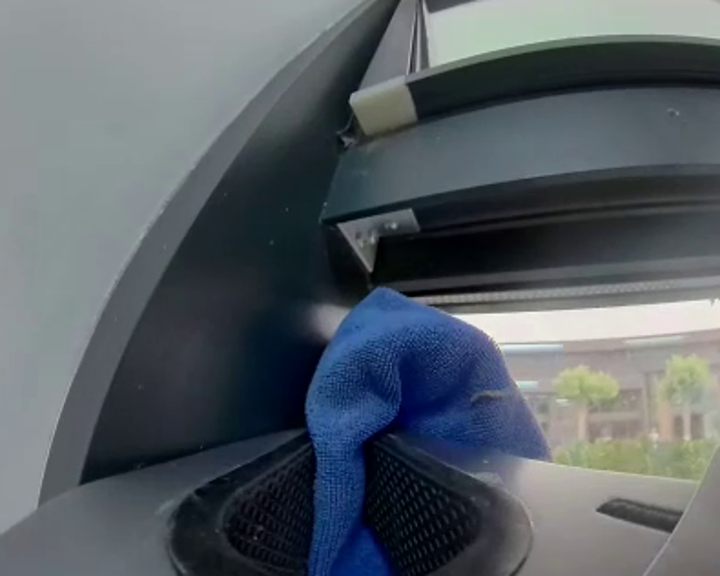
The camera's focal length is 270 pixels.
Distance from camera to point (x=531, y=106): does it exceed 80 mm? Yes
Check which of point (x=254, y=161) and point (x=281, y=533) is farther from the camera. Point (x=254, y=161)
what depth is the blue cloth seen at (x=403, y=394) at Approximately 93 mm
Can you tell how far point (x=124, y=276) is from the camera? Approximately 80 mm
